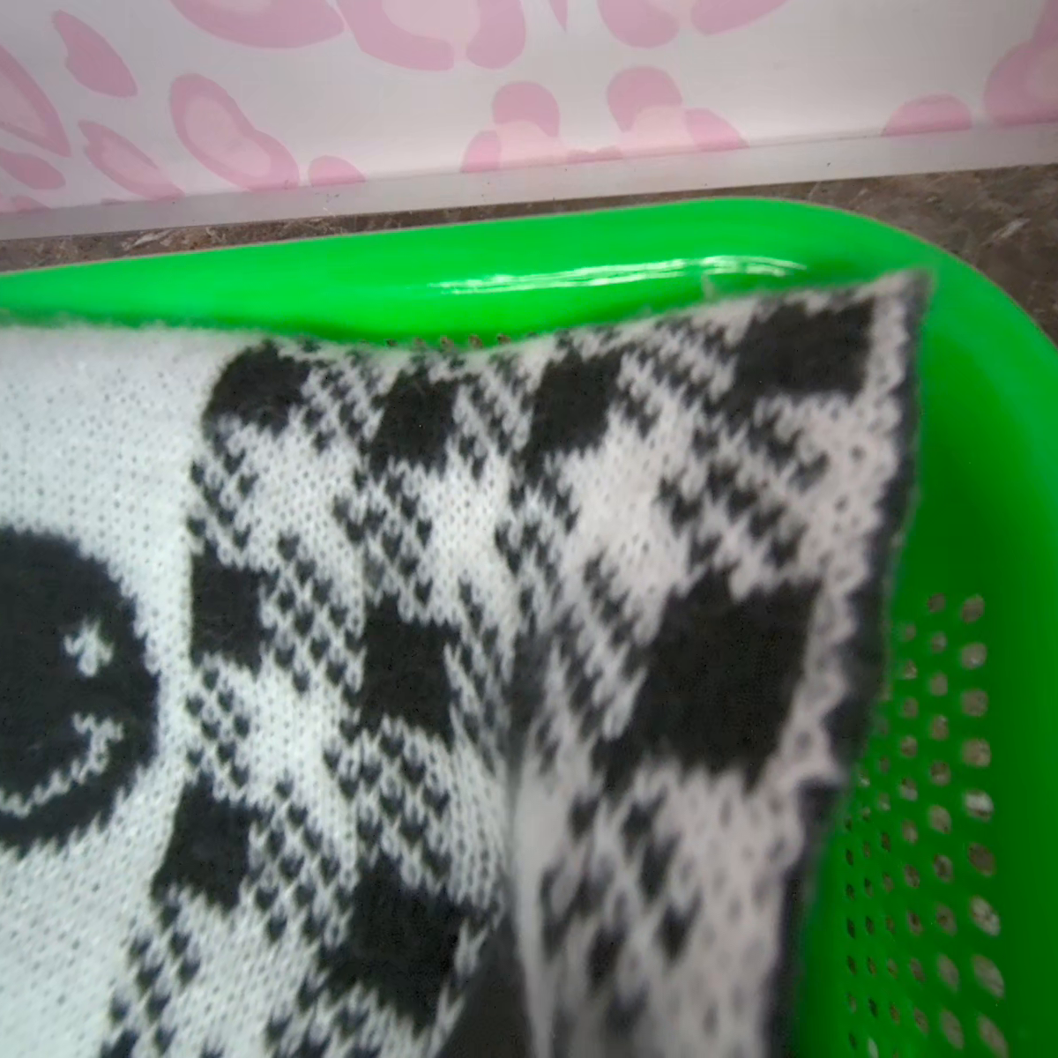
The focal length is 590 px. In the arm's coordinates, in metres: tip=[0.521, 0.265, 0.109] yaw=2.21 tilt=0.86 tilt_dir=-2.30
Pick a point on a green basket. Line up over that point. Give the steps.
Green basket: pixel (1000, 931)
Spot straight below the gripper: (674, 829)
Error right in the picture ≈ 0.058 m
Error up in the picture ≈ -0.006 m
Picture right, in the arm's axes = (cos(yaw), sin(yaw)) = (cos(2.21), sin(2.21)) = (-0.597, 0.803)
Picture up, in the arm's axes = (-sin(yaw), cos(yaw)) = (-0.803, -0.597)
Move = error right · picture right + error up · picture up = 0.058 · (-0.597, 0.803) + (-0.006) · (-0.803, -0.597) = (-0.030, 0.050) m
Target = tip + move = (0.521, 0.265) + (-0.030, 0.050) = (0.491, 0.315) m
Distance to move = √((-0.030)² + 0.050²) = 0.058 m
Lined up already (within 0.02 m)? 0.058 ≥ 0.02, so no
